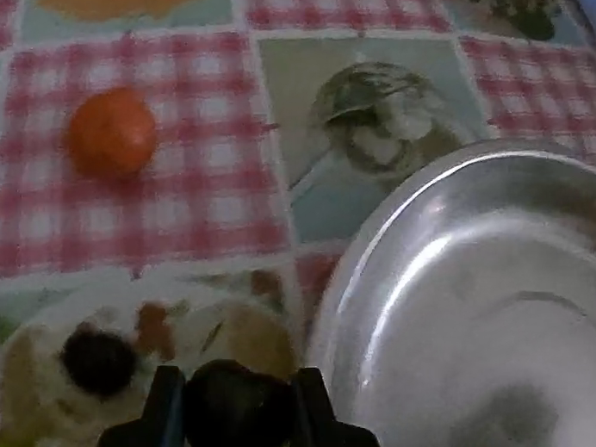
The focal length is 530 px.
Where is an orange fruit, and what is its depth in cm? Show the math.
Pixel: (109, 139)
Edges: (67, 150), (154, 121)
Apparent span = sqrt((154 - 67)**2 + (150 - 121)**2) = 92 px
Real span ~ 3.6 cm
Depth = focal length * real span / apparent span = 530 * 3.6 / 92 = 20.7 cm
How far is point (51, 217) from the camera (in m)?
0.209
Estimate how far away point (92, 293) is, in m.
0.199
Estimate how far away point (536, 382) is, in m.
0.197
